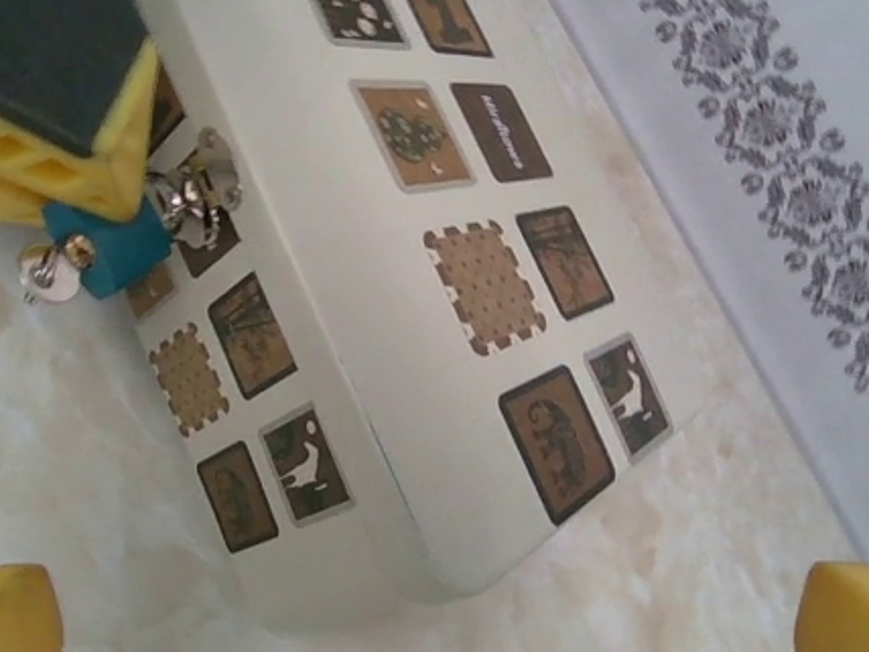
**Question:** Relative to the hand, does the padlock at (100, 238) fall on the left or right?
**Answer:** Left.

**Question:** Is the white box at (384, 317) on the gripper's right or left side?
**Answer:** Left.

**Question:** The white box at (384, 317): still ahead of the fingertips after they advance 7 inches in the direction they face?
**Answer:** Nope.

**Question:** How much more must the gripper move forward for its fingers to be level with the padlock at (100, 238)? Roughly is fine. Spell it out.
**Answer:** Four inches.

